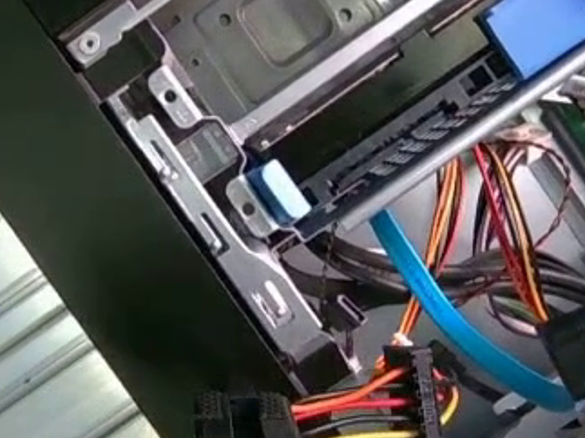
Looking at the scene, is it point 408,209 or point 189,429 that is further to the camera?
point 408,209

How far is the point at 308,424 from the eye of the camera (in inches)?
6.80

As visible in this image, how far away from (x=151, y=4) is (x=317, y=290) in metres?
0.149

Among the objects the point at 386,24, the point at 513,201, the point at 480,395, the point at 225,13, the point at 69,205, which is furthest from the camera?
the point at 480,395

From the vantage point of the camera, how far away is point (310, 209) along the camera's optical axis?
0.198 metres

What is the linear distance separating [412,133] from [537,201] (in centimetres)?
18.0

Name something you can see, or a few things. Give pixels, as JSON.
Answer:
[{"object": "thin blue data cable", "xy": [455, 321]}]

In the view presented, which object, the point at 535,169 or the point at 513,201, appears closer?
the point at 513,201

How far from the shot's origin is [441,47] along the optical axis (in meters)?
0.195

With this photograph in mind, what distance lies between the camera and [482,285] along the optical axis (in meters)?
0.298

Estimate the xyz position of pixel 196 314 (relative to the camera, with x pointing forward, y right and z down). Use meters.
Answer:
(0.178, -0.024, 0.023)

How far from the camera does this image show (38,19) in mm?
164

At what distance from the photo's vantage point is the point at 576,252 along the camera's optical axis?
363mm

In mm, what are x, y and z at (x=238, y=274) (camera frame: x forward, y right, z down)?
(182, -14, 14)

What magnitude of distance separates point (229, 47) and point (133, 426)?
0.192m

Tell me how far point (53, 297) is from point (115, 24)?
8.33 inches

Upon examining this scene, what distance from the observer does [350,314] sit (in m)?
0.279

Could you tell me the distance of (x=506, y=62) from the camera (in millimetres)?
197
